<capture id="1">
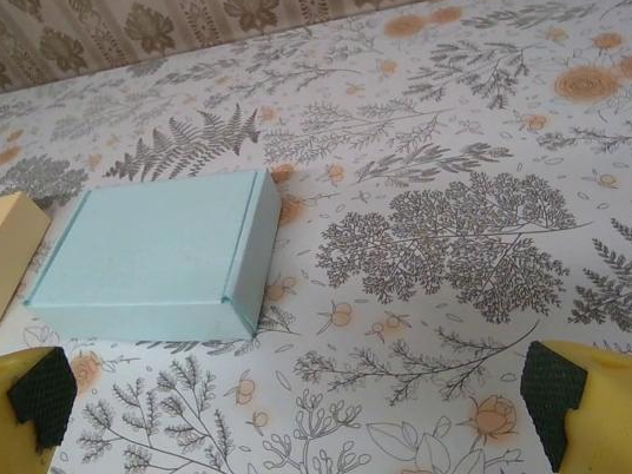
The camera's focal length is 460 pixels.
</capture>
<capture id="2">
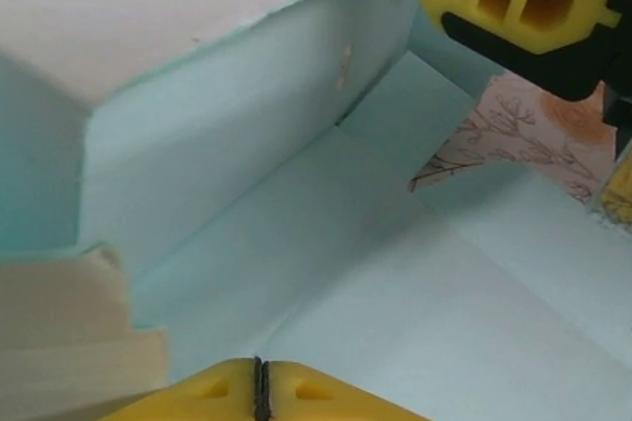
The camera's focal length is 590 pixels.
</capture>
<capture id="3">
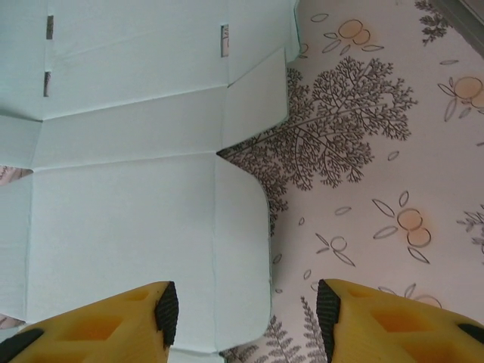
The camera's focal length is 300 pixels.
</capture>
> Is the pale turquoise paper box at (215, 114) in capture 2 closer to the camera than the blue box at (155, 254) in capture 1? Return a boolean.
True
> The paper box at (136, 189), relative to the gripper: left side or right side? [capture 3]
left
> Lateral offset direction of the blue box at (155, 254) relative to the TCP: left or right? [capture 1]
left
